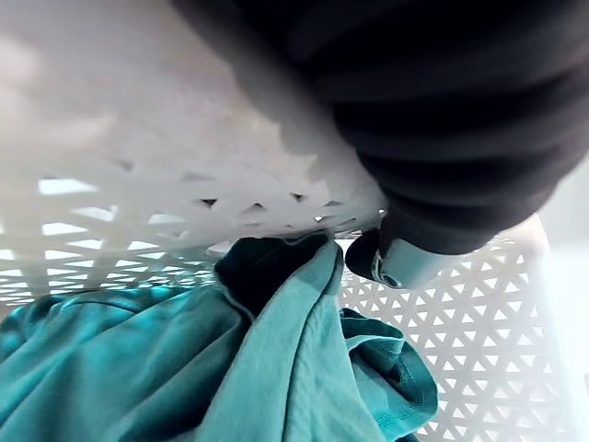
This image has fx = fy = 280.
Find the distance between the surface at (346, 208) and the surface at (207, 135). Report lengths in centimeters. Roughly 7.1 centimetres
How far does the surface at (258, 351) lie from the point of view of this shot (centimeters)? Roughly 9.2 centimetres
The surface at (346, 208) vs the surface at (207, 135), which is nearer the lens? The surface at (207, 135)
